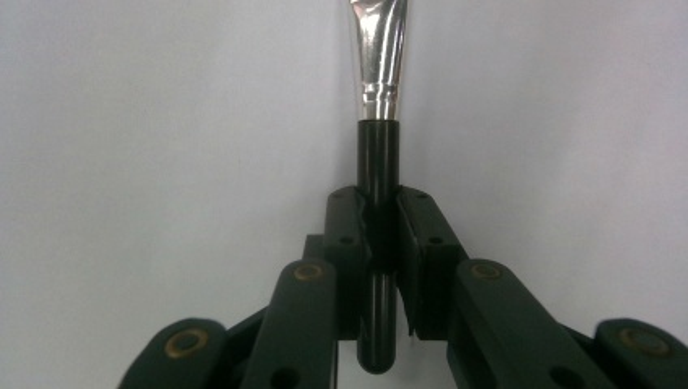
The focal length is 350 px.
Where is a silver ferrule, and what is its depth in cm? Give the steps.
Position in the image: (378, 23)
Opposite edges: (356, 59), (399, 59)
Size in the image = 399 - 356 = 43 px
Actual size ≈ 1.1 cm
Depth = focal length · actual size / size in the image = 350 · 1.1 / 43 = 9.0 cm
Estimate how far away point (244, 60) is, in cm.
10.1
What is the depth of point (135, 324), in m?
0.109
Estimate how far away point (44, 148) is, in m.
0.102
